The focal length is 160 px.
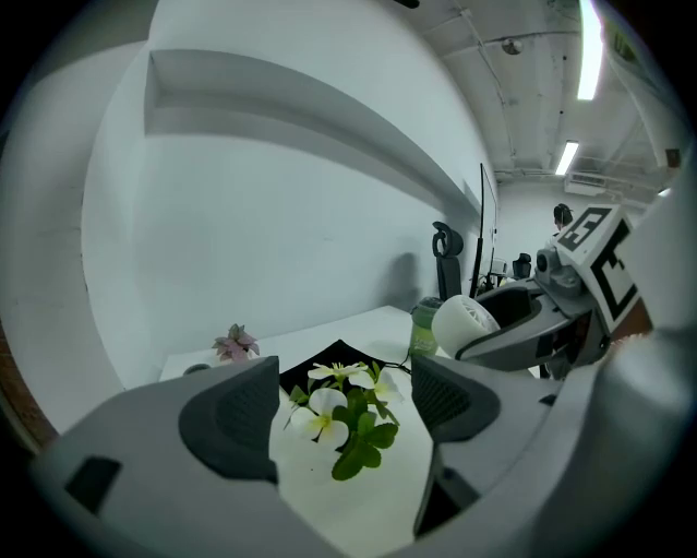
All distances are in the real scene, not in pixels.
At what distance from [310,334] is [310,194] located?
439mm

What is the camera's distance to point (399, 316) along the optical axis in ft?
2.059

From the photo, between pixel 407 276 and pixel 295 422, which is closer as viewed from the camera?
pixel 295 422

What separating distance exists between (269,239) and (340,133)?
0.478m

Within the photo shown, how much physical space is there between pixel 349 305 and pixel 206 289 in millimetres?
515

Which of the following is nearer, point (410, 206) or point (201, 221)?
point (201, 221)

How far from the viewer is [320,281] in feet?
1.909

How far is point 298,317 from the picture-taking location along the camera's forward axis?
55.4 centimetres

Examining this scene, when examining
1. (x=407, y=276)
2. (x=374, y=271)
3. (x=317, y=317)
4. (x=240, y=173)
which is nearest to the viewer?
(x=240, y=173)

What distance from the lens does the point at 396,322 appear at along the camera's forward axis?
0.571 metres

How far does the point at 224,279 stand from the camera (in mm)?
385

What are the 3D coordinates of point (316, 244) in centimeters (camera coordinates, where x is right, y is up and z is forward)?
(-10.7, 11.9, 54.5)

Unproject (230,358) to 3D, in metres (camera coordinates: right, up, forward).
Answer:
(-0.223, -0.153, 0.256)

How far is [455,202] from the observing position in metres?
1.233

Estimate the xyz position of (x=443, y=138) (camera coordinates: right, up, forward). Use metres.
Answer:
(0.563, 0.829, 0.712)

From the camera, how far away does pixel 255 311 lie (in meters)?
0.456

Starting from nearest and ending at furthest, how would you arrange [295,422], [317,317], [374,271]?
1. [295,422]
2. [317,317]
3. [374,271]

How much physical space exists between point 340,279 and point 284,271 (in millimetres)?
226

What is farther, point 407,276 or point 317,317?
point 407,276

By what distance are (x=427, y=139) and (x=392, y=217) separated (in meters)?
0.431

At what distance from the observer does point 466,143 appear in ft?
3.389

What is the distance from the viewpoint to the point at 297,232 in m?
0.494

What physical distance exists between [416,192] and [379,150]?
35.5cm
